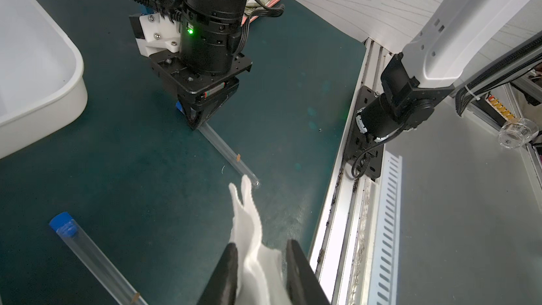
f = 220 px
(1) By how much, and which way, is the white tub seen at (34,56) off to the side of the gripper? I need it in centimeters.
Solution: Left by 29.4 cm
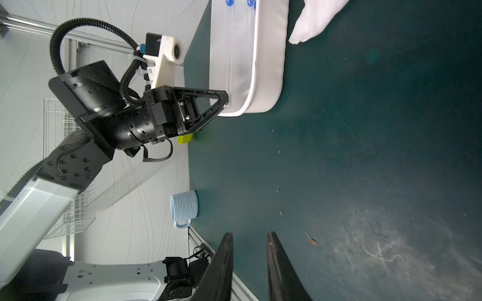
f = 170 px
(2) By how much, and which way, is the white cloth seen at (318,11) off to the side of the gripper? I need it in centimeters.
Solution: Right by 8.3 cm
